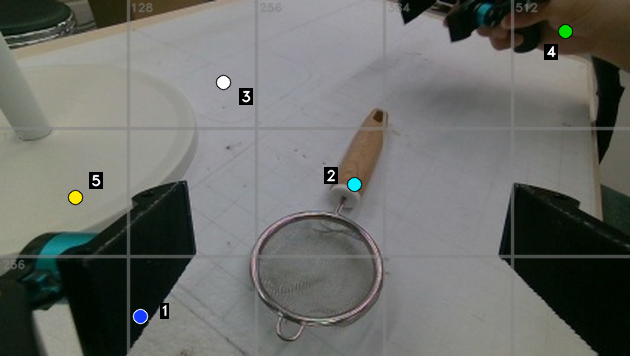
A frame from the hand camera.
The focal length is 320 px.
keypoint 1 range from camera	0.069 meters.
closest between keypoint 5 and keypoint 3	Keypoint 5.
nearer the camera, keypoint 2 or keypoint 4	Keypoint 2.
